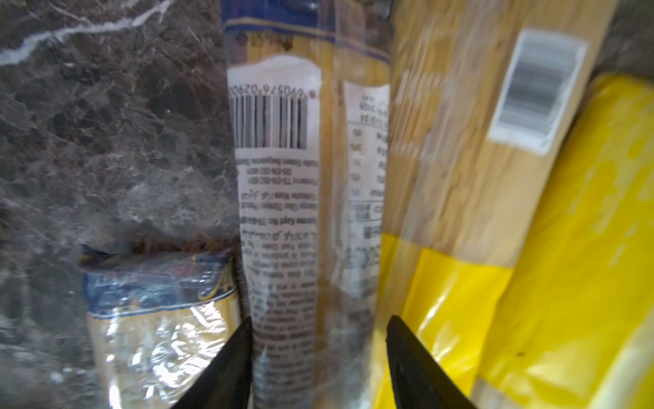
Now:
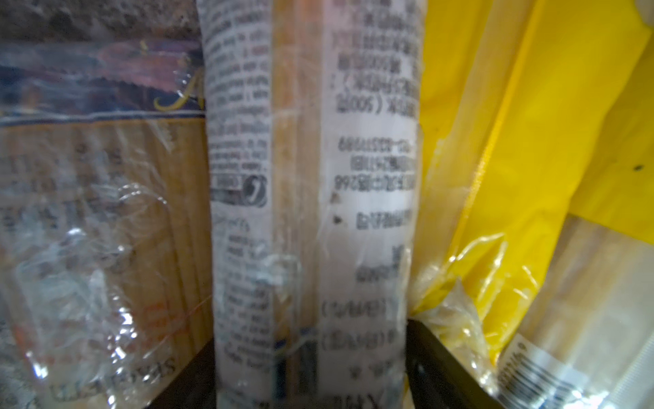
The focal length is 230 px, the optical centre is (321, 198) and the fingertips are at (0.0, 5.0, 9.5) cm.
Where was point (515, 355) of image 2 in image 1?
out of view
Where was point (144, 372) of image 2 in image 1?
out of view
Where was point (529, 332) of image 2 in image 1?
out of view
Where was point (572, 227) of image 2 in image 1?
[480, 387]
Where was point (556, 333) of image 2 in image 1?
out of view
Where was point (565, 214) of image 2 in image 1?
[476, 377]
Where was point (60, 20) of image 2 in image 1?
[147, 223]
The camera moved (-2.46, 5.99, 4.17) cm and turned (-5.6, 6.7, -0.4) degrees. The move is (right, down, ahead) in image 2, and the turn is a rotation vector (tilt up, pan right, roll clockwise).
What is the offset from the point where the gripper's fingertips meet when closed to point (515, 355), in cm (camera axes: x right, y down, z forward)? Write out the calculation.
Same point in image 1: out of view, so can't triangulate
Depth by eye ≈ 8.2 cm
Right of the camera ≈ 6.9 cm
Down from the camera ≈ 5.3 cm
From the fingertips = (right, down, depth) − fingertips = (6.9, 5.3, 8.2) − (0.0, 5.0, 9.5) = (6.9, 0.3, -1.3) cm
Between the fingers? no
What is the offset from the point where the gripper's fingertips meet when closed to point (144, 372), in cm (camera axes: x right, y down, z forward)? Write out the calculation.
Same point in image 1: out of view, so can't triangulate
Depth by eye ≈ 7.5 cm
Right of the camera ≈ -5.8 cm
Down from the camera ≈ 5.4 cm
From the fingertips = (right, down, depth) − fingertips = (-5.8, 5.4, 7.5) − (0.0, 5.0, 9.5) = (-5.8, 0.4, -2.0) cm
Between the fingers? no
